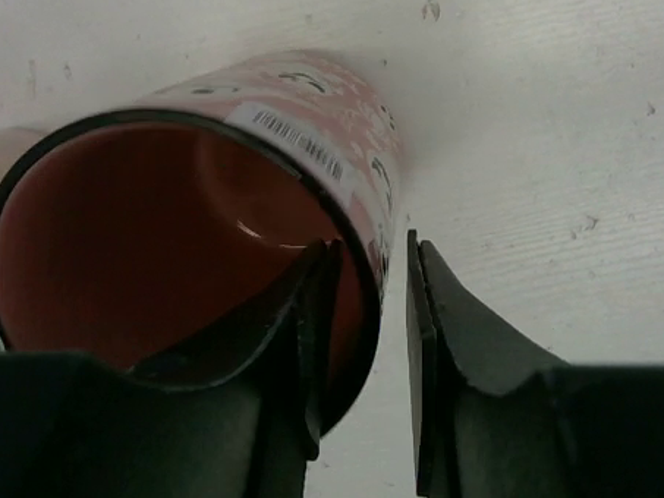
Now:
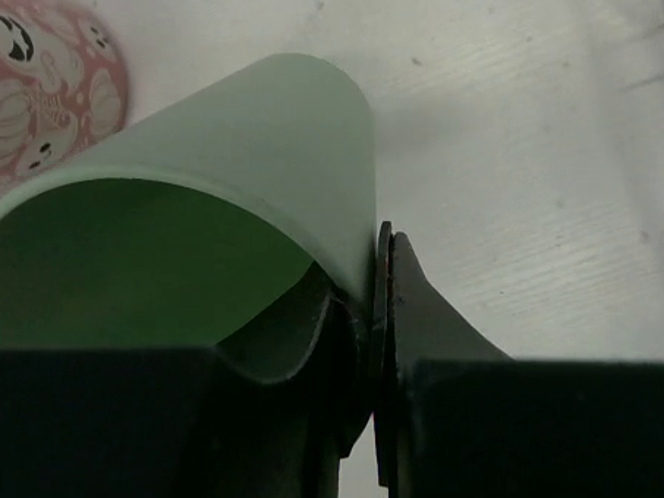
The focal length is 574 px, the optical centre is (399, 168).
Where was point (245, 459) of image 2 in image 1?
on the gripper
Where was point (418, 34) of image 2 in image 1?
out of view
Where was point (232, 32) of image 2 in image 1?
[541, 123]
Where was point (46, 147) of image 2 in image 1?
hidden
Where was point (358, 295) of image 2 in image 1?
on the gripper
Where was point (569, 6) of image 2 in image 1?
out of view
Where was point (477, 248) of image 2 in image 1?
out of view
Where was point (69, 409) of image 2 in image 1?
on the gripper
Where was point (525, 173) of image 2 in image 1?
out of view
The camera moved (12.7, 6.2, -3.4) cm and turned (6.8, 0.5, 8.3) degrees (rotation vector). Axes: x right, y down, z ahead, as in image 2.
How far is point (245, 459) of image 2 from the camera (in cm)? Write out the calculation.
Same point in image 1: it moves with the camera, so can't triangulate
Depth by eye ≈ 4.8 cm
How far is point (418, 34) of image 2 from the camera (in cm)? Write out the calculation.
Same point in image 1: out of view, so can't triangulate
Depth by eye ≈ 25.2 cm
